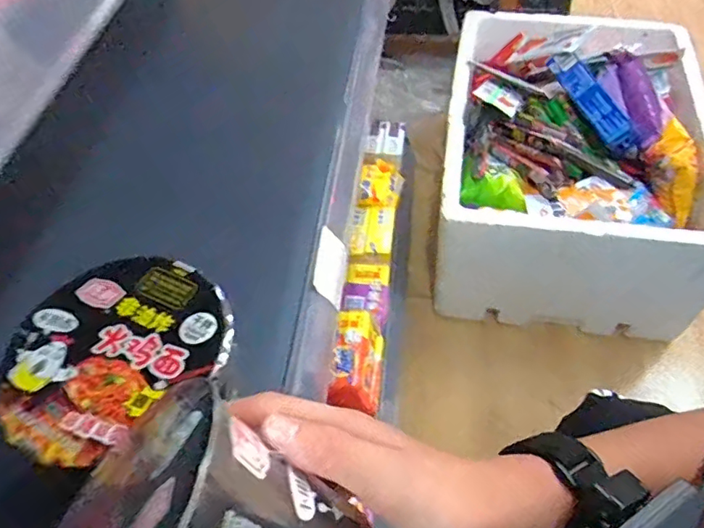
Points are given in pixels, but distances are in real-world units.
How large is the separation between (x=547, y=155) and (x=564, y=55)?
0.199 m

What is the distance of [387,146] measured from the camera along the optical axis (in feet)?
3.180

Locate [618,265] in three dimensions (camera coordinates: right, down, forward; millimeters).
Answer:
(409, 2, 787)

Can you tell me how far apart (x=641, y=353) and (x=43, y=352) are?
3.070 feet

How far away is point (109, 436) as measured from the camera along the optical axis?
0.296m

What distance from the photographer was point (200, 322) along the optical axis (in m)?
0.334

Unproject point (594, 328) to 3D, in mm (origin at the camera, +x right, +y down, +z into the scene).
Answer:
(440, 117, 936)

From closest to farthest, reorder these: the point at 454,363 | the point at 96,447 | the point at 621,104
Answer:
the point at 96,447, the point at 621,104, the point at 454,363

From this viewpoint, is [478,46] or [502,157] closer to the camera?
[502,157]

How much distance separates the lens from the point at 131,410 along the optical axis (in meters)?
0.304

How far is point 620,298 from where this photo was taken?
857mm

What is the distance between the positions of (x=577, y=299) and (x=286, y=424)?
2.531 ft

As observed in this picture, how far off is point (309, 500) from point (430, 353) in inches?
32.32

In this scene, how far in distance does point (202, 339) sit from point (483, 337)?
29.23 inches

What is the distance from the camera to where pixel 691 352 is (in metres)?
0.916

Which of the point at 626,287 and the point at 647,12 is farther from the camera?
the point at 647,12

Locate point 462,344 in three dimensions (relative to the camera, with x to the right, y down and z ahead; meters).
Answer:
(0.211, 0.151, 0.992)

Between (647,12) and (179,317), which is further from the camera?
(647,12)

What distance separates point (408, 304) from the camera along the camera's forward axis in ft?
3.299

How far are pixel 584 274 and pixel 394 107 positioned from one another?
491mm

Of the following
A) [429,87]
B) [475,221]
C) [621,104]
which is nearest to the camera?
[475,221]

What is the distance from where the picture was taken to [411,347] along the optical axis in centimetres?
102.9

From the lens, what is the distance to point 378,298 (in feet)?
2.585
